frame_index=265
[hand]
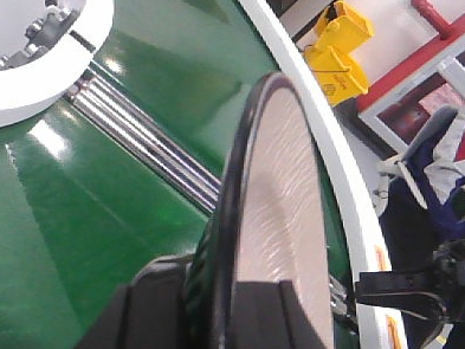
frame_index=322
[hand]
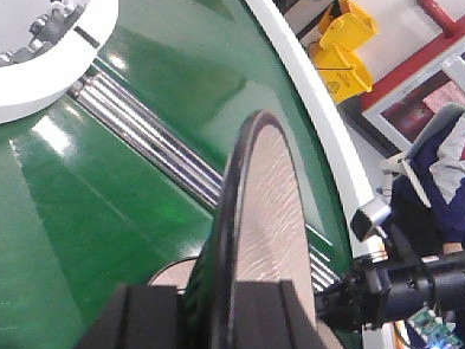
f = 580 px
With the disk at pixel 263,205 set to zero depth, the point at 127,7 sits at 0.664 m.
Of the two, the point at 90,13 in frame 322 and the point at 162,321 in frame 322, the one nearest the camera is the point at 162,321 in frame 322.
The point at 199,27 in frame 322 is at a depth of 1.021 m.
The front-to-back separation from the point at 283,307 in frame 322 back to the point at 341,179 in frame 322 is 0.930 m.
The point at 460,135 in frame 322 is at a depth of 1.905 m.
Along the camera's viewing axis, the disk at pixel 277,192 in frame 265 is 0.205 m out.
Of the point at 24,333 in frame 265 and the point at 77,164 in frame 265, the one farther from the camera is the point at 77,164 in frame 265.
